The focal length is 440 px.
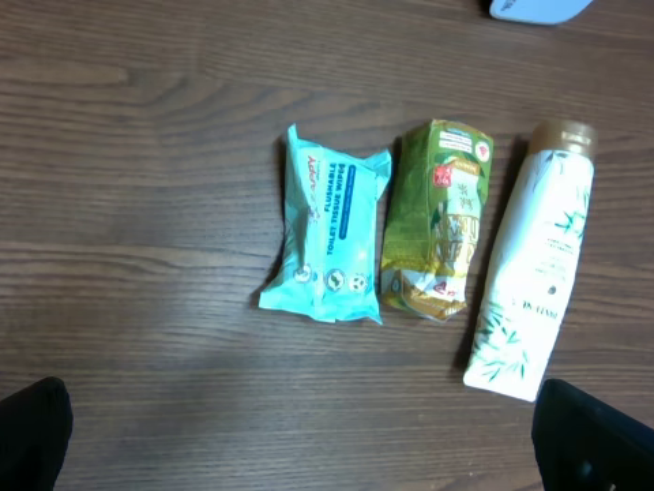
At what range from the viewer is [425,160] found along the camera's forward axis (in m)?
0.307

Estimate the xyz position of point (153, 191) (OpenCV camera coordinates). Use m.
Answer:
(-0.116, -0.036, 0.288)

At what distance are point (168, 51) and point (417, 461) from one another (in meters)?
0.341

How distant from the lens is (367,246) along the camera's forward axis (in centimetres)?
29.4

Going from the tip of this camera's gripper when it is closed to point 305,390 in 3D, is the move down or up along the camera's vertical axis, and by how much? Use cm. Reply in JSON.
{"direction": "down", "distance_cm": 6.5}

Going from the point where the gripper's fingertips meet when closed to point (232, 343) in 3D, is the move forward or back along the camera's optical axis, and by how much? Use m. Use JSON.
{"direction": "forward", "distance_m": 0.196}

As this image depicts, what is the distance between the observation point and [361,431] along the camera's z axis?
0.311 m

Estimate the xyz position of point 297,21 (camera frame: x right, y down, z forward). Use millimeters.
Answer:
(-23, -172, 337)

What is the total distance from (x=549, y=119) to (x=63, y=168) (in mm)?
391

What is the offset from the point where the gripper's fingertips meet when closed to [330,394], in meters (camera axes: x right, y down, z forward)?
(0.010, 0.069, 0.213)

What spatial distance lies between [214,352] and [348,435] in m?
0.110

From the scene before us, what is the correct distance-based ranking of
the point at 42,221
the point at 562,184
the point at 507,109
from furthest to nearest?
the point at 507,109 > the point at 562,184 > the point at 42,221

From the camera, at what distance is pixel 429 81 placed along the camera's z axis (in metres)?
0.367

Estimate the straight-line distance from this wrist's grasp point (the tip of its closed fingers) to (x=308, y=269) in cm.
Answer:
18.7

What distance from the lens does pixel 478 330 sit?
33.6 centimetres

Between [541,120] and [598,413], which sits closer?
[598,413]

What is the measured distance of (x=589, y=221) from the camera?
398 mm

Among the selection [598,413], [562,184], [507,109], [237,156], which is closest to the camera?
[598,413]

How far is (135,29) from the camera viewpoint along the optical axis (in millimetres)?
298

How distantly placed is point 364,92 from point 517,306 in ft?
0.644

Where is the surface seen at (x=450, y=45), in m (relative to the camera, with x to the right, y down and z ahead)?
(0.103, -0.167, 0.378)

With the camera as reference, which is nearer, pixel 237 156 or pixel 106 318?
pixel 106 318

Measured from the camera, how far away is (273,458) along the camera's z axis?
0.290 meters

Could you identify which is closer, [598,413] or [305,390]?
[598,413]

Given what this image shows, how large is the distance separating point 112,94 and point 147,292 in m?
0.135

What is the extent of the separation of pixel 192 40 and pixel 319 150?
125 millimetres

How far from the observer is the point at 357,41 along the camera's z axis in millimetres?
351
